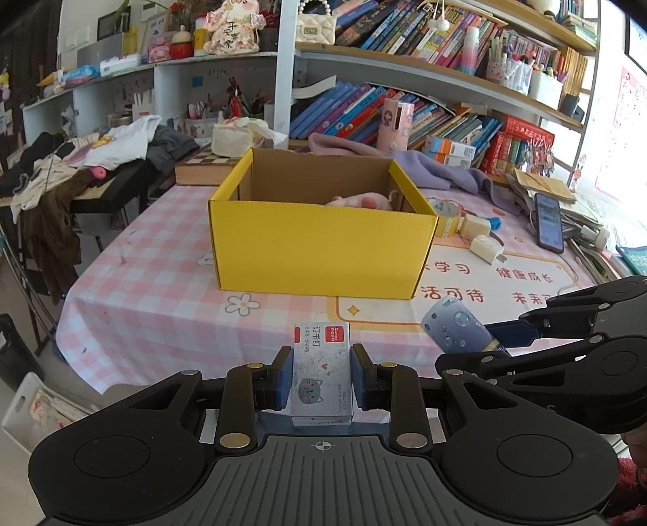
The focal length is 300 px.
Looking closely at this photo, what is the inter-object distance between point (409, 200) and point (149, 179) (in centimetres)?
65.4

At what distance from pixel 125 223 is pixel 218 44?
0.765 meters

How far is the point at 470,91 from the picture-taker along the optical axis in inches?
30.28

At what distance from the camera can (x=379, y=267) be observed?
1.100 ft

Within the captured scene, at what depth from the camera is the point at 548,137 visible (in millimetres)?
730

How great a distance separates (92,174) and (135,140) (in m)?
0.143

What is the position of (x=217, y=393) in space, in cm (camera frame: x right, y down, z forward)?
(-3.4, 3.6, 8.6)

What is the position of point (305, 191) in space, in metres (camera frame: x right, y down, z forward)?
(-0.034, -0.146, 0.490)

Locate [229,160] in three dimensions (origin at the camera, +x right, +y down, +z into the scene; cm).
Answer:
(-20.9, -25.8, 59.6)

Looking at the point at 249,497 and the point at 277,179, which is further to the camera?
the point at 277,179

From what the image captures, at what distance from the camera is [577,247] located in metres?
0.543

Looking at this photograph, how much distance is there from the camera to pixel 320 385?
13.3cm

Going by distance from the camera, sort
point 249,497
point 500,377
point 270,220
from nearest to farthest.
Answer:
1. point 249,497
2. point 500,377
3. point 270,220

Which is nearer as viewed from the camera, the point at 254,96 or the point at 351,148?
the point at 351,148

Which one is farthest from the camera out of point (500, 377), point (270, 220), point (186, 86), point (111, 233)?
point (111, 233)

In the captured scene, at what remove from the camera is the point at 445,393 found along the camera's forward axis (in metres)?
0.084

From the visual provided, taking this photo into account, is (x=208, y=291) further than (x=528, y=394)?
Yes

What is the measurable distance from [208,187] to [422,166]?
0.508m

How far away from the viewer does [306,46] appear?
592mm

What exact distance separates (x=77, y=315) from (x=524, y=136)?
3.967 feet

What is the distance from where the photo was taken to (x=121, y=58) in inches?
24.48

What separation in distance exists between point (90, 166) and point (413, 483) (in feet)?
2.874

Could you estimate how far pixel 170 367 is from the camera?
1.194 ft
